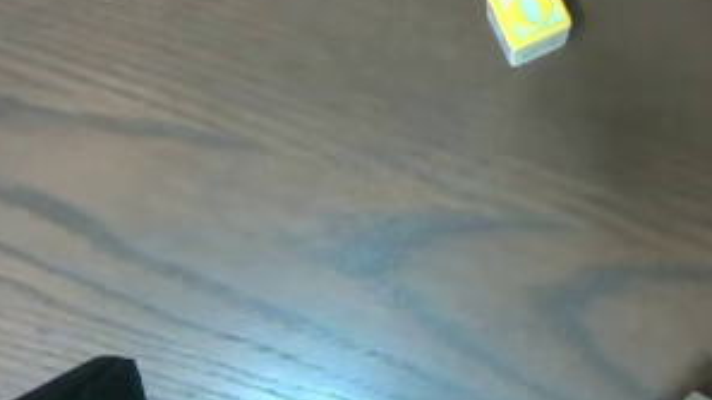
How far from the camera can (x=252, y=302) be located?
0.369m

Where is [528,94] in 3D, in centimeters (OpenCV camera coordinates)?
(8.2, -5.0, 35.7)

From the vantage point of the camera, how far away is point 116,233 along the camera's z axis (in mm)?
384

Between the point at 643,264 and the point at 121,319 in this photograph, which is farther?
the point at 121,319

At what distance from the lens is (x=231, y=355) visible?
368 millimetres

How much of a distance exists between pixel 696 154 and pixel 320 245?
17.9cm

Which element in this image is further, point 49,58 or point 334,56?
point 49,58

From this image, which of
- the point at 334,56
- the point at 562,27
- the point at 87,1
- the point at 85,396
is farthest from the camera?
the point at 87,1

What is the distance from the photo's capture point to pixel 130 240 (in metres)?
0.382

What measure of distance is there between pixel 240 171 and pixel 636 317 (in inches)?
7.59

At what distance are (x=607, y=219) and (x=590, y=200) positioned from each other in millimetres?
12

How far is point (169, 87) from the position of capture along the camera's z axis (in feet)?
1.271

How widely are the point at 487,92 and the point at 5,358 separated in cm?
24.7

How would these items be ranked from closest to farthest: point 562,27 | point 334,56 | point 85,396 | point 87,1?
point 85,396
point 562,27
point 334,56
point 87,1

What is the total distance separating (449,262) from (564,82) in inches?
3.92

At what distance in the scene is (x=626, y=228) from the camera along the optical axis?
1.125ft

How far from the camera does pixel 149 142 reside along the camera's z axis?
1.266 ft

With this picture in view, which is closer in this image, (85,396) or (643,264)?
(85,396)

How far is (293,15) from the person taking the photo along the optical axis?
0.381 metres

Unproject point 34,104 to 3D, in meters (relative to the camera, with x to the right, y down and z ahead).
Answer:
(-0.149, -0.047, 0.398)

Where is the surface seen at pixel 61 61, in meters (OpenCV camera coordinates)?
(-0.138, -0.068, 0.398)

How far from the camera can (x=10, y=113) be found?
39.9 cm

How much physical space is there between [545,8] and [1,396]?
29.6 centimetres
